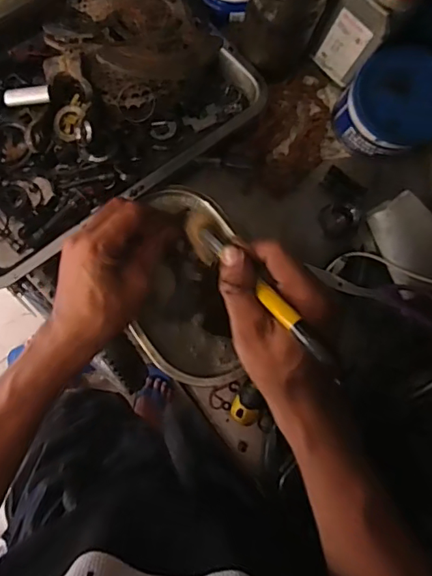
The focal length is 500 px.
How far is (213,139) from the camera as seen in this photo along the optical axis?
1.785 feet

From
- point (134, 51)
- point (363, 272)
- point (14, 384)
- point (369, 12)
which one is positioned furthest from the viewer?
point (363, 272)

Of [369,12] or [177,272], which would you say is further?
[177,272]

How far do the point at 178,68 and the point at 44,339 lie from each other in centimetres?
33.9

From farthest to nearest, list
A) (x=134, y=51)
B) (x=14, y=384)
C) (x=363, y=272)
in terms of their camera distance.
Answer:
1. (x=363, y=272)
2. (x=134, y=51)
3. (x=14, y=384)

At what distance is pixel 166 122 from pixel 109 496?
1.304 feet

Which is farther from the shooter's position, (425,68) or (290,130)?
(290,130)

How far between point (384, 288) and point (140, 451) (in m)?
0.330

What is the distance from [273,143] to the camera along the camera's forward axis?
0.605m

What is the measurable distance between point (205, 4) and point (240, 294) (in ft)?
1.307

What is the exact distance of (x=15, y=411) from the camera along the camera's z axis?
1.287 feet

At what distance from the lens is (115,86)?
1.829 feet

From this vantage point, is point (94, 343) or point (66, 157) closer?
point (94, 343)

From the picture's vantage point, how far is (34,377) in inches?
15.62

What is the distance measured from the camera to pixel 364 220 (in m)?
0.594

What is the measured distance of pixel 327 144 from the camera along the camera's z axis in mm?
609

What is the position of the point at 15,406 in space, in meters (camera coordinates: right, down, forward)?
(-0.158, 0.090, 0.391)

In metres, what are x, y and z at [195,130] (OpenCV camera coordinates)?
(-0.026, -0.190, 0.578)

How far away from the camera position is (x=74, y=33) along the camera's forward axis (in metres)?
0.484

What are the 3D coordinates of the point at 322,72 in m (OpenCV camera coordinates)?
(0.129, -0.267, 0.603)

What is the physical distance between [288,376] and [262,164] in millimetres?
308

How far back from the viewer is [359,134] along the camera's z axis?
0.553 m

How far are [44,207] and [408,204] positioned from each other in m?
0.401
